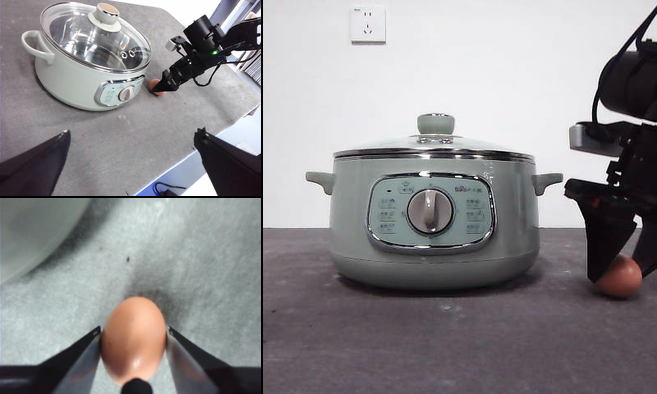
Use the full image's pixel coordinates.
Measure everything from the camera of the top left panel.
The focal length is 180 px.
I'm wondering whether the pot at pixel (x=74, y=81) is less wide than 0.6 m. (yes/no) yes
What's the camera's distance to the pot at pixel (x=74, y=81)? Close to 0.345 m.
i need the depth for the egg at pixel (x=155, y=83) The camera is 0.550 m from the egg at pixel (x=155, y=83).
